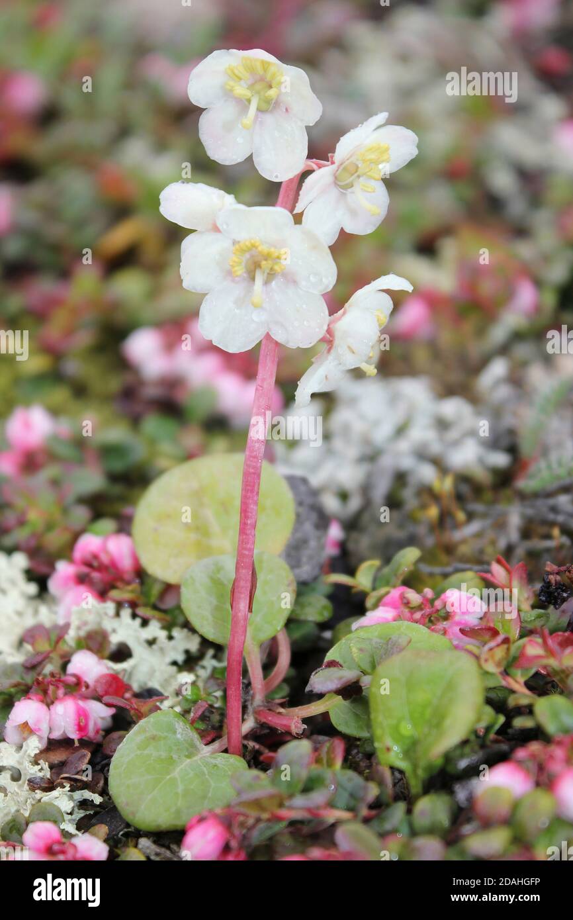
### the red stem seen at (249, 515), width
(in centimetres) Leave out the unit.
0.2

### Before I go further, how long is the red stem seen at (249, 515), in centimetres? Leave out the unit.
8.3

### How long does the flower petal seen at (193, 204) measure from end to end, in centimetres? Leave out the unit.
1.0

